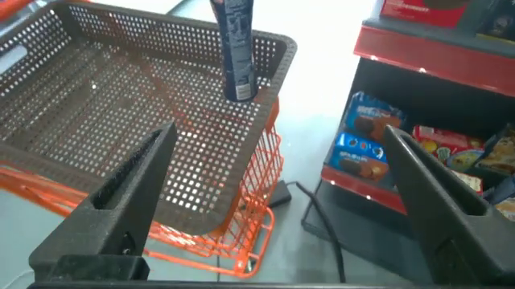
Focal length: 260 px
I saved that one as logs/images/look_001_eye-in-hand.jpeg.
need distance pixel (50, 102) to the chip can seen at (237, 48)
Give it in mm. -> 384 mm
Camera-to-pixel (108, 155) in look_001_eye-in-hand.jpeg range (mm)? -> 418 mm
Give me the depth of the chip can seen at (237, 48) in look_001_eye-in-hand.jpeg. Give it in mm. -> 363 mm
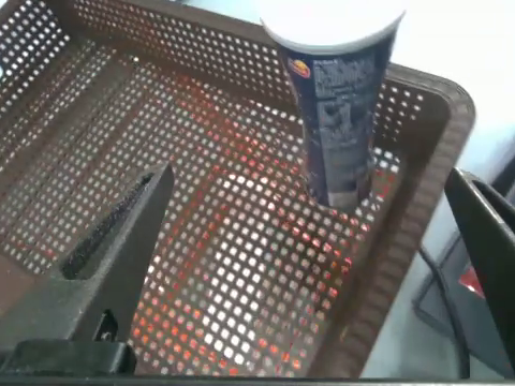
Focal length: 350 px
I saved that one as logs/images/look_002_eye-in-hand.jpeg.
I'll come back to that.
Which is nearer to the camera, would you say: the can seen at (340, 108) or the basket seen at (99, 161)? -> the can
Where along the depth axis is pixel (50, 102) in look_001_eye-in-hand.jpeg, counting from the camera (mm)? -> 486 mm
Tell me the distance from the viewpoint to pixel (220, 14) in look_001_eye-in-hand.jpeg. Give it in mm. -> 323 mm
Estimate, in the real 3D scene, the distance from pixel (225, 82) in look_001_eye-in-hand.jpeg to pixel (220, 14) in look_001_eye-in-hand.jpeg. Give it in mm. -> 119 mm
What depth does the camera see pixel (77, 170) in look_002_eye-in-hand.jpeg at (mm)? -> 412 mm
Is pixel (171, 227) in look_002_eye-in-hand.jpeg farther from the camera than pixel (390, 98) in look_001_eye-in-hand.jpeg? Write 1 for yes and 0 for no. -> 0
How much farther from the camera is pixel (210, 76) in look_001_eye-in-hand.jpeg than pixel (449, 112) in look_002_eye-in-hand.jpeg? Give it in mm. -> 253 mm
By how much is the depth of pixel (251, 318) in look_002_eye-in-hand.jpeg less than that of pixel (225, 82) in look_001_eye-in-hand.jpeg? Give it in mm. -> 125 mm
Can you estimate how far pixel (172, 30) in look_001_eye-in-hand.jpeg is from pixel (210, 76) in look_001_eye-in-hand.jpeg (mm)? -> 114 mm
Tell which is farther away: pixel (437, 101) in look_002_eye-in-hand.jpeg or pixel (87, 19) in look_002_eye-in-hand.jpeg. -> pixel (87, 19) in look_002_eye-in-hand.jpeg
